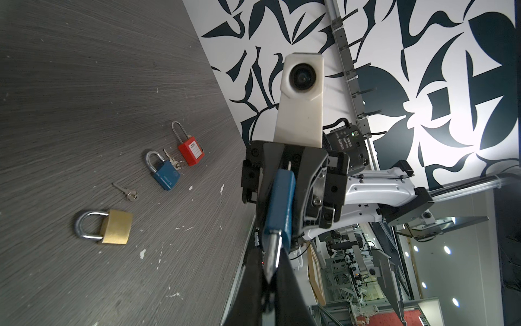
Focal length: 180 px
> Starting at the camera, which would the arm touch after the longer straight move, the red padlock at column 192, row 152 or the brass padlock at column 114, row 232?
The red padlock
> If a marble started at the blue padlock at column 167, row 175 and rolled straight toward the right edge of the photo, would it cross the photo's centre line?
Yes
